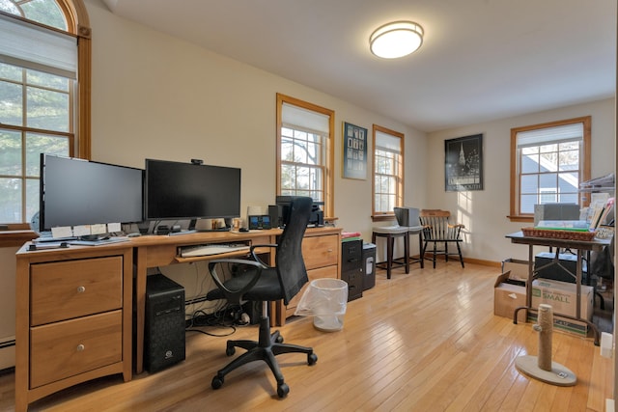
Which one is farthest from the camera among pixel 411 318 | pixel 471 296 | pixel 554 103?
pixel 554 103

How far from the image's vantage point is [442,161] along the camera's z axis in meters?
5.45

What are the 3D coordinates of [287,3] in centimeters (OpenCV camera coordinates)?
(-16, -148, 200)

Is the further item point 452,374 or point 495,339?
point 495,339

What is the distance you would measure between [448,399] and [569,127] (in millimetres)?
4558

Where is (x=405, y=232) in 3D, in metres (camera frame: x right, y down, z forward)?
(1.44, 0.39, 4.12)

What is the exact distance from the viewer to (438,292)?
130 inches

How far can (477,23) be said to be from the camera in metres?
2.19

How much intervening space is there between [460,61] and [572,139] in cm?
270

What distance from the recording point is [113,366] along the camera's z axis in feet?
5.26

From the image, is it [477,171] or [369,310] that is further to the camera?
[477,171]

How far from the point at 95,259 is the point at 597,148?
5754 mm

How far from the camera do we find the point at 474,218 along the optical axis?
16.3 feet

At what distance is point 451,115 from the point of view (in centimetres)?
452

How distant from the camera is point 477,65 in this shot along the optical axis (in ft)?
9.36

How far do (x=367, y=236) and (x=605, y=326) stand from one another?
2.60 m

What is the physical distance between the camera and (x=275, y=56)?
8.95ft

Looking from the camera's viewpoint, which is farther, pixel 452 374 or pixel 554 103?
pixel 554 103

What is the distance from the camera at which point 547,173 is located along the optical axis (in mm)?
4258

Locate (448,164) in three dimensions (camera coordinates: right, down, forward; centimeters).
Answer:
(271, -81, 534)

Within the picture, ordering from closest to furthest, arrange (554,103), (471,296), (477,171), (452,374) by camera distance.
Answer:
(452,374) → (471,296) → (554,103) → (477,171)

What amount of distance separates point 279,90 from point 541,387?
333 centimetres

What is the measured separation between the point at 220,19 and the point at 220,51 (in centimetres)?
48
